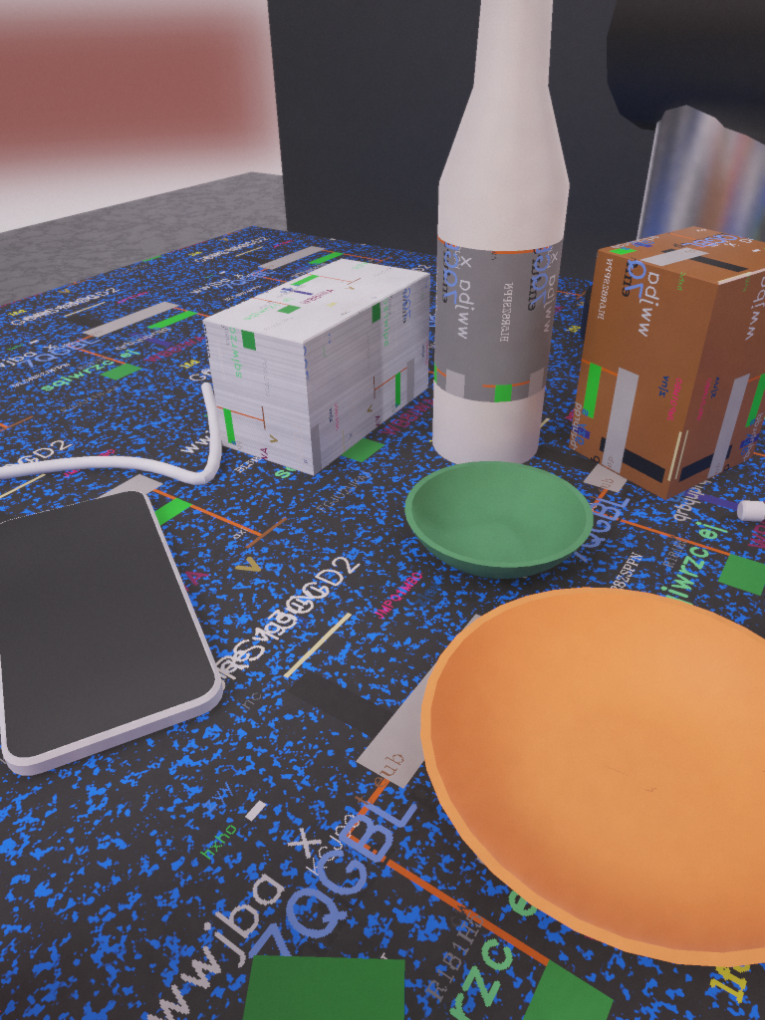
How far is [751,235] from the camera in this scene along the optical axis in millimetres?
454

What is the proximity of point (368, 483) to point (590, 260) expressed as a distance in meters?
0.462

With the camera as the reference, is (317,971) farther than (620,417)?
No

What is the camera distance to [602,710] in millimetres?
253

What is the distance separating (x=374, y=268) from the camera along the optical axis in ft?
1.456

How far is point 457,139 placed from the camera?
0.325m

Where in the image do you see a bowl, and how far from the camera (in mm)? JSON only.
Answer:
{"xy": [612, 767], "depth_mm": 234}

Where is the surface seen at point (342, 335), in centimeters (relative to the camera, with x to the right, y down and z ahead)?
(-2.1, -9.0, 37.4)

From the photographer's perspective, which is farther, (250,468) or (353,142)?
(353,142)

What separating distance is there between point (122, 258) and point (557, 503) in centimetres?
404.4

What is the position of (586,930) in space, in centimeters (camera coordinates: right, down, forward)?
(4.7, 9.7, 16.8)

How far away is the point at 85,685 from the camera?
261 mm

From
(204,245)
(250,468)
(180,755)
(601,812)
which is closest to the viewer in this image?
(601,812)

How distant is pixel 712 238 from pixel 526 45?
13.4 centimetres

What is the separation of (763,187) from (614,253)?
0.170 meters

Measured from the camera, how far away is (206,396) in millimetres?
459

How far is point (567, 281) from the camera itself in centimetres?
65.8

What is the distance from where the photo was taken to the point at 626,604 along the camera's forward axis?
26.4cm
